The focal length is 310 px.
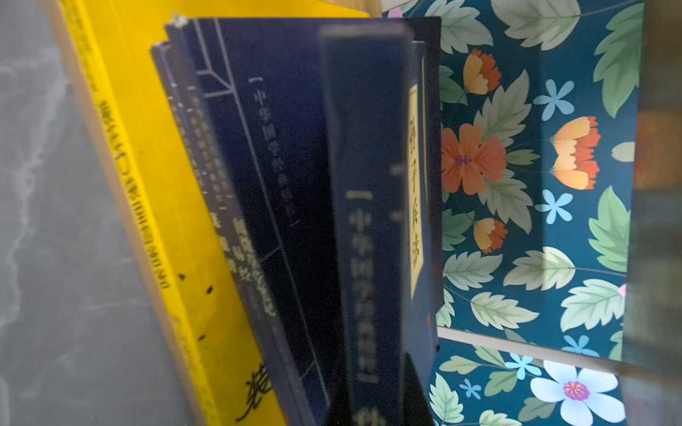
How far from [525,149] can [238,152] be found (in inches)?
10.96

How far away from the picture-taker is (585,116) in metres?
0.242

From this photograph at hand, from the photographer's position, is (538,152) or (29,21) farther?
(538,152)

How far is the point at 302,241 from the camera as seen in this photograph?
0.117 metres

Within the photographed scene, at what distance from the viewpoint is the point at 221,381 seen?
0.421 ft

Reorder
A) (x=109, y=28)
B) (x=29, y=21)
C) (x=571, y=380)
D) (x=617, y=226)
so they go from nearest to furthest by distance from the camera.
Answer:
(x=109, y=28), (x=29, y=21), (x=617, y=226), (x=571, y=380)

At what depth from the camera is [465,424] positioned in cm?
43.1

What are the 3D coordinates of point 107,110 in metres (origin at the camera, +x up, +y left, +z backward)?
(0.029, 0.068, -0.098)

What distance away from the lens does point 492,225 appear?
1.043 feet

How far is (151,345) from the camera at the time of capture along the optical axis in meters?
0.156

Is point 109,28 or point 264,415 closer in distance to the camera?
point 109,28

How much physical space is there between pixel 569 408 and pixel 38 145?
19.16 inches

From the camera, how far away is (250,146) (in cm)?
9.8

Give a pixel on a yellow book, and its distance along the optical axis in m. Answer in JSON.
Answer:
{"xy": [144, 142], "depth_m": 0.102}

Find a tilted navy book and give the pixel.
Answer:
(368, 213)

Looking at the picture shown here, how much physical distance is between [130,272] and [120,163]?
0.063 meters

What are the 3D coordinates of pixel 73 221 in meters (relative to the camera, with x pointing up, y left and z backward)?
(-0.002, 0.101, -0.131)

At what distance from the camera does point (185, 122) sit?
0.102 meters

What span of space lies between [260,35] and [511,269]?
1.077ft
